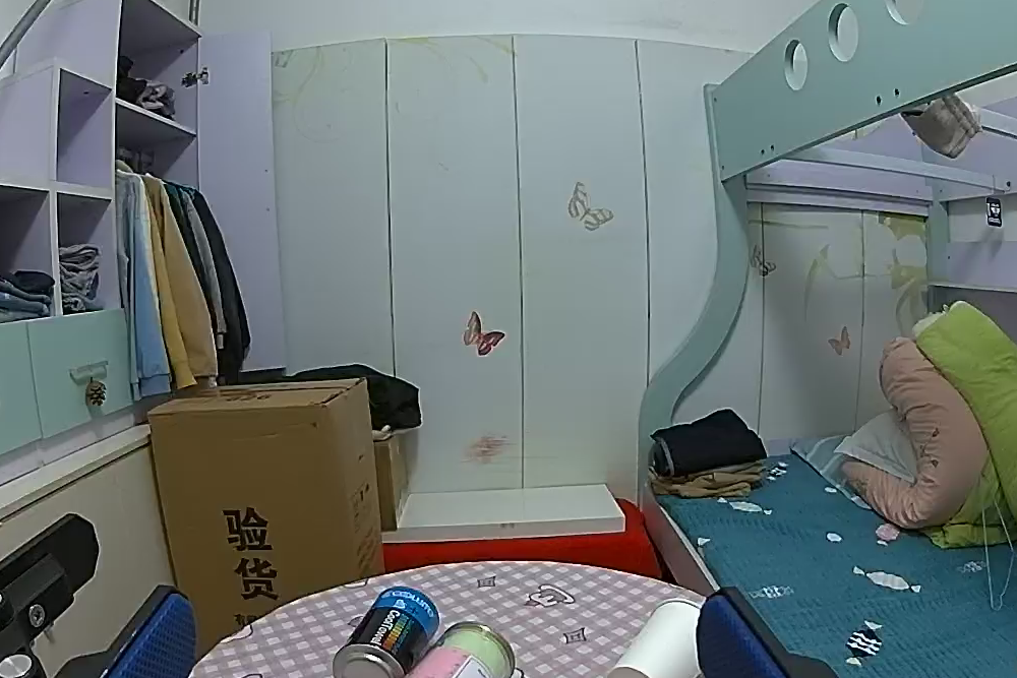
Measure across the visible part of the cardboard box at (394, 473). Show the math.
Actual size ≈ 27.8 cm
Endpoints: (394, 431), (394, 529)
Size in the image = 529 - 431 = 98 px
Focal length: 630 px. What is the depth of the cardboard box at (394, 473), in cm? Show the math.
Distance = focal length * actual size / size in the image = 630 * 27.8 / 98 = 178.7 cm
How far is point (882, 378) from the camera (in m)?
1.506
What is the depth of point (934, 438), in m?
1.206
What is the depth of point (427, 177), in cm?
184.1
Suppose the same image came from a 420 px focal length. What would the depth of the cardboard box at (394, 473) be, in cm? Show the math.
Distance = focal length * actual size / size in the image = 420 * 27.8 / 98 = 119.1 cm
